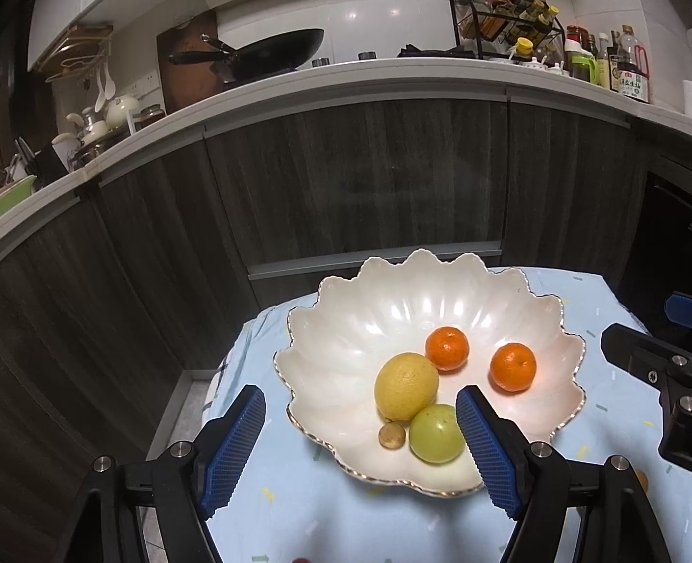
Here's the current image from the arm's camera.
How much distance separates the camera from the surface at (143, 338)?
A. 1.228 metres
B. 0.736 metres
B
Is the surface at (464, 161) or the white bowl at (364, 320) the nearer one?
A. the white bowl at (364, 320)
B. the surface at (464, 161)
A
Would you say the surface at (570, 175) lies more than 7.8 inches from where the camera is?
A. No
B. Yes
B
